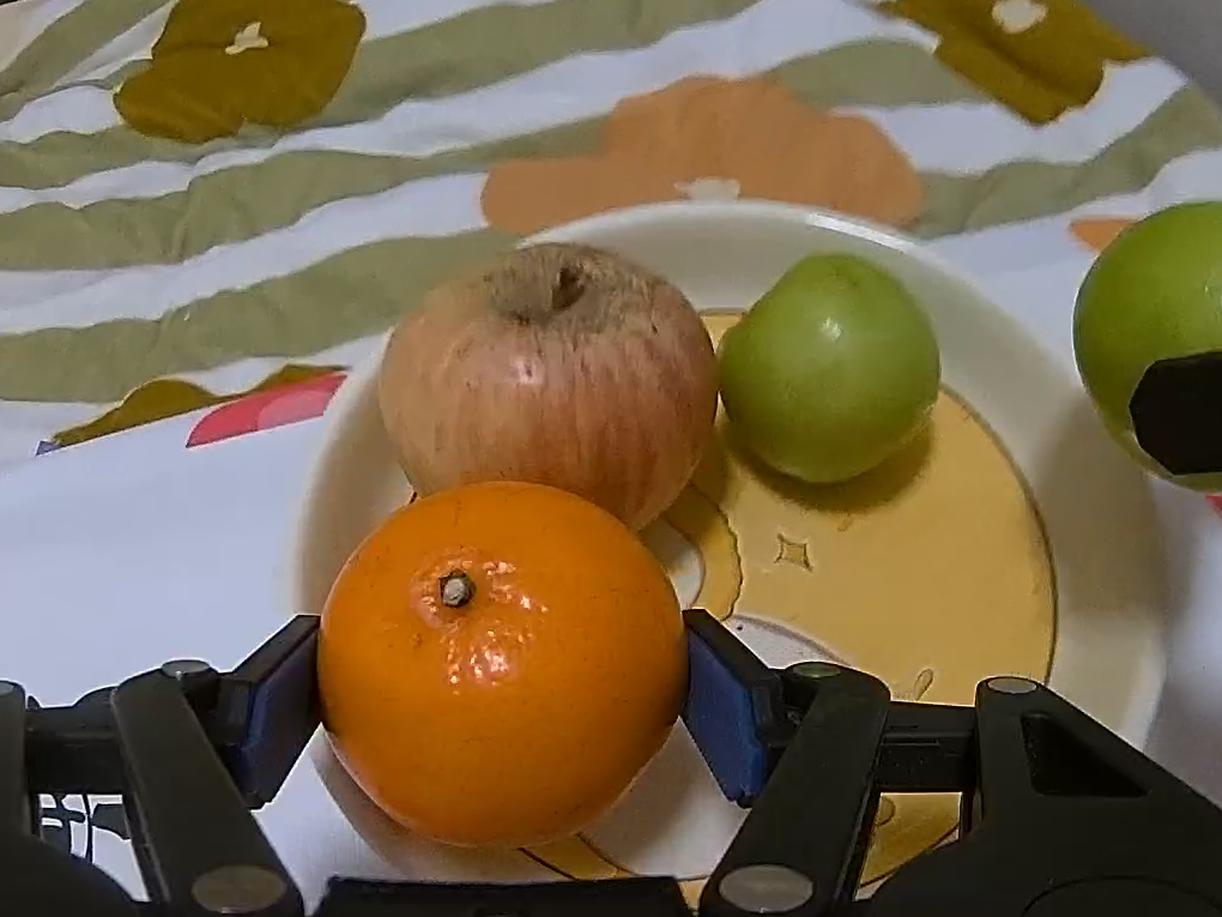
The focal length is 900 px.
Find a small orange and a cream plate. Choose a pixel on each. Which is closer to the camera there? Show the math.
Small orange: at (504, 649), depth: about 12.1 cm
Cream plate: at (1004, 547), depth: about 19.1 cm
Depths: 12.1 < 19.1
Closer: small orange
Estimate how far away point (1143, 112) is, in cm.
49.7
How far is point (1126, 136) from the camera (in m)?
0.499
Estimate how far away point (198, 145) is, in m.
0.708
